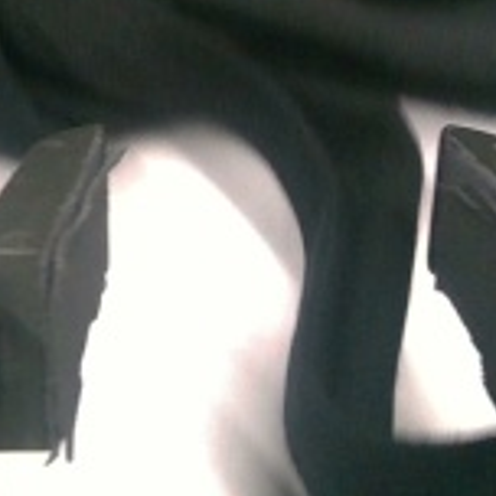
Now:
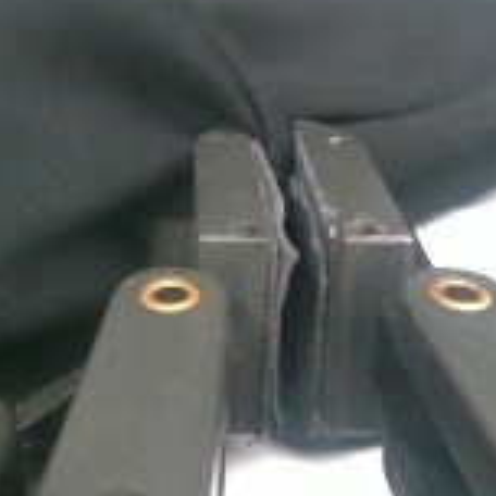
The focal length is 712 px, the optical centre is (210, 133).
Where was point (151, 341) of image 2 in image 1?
on the gripper
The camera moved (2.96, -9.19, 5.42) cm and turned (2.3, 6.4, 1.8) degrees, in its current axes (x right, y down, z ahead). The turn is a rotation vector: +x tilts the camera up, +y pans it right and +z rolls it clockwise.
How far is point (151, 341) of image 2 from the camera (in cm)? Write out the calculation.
In image 1: it moves with the camera, so can't triangulate
Estimated depth ≈ 6.4 cm
